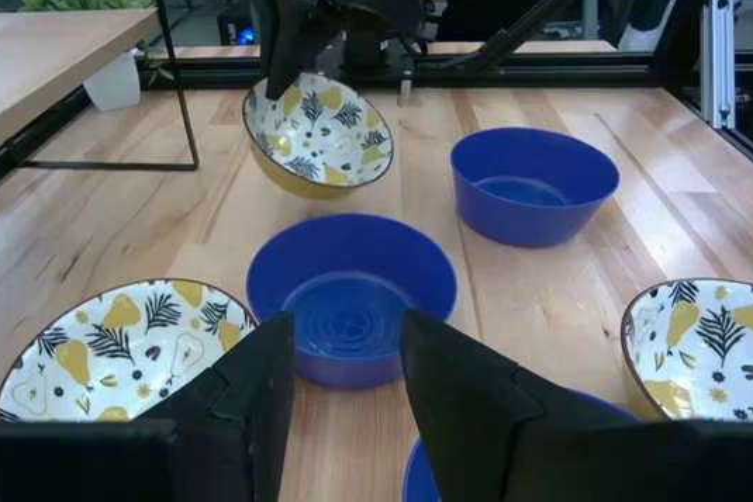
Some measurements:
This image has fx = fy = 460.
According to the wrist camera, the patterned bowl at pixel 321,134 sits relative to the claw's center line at two centimetres up.
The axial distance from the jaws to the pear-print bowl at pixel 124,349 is thirteen centimetres.
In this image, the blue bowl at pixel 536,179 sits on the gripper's right.
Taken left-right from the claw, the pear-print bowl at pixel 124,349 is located twelve centimetres to the left.
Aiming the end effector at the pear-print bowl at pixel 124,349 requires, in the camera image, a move down.
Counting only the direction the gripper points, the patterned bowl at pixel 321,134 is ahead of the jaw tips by thirty centimetres.
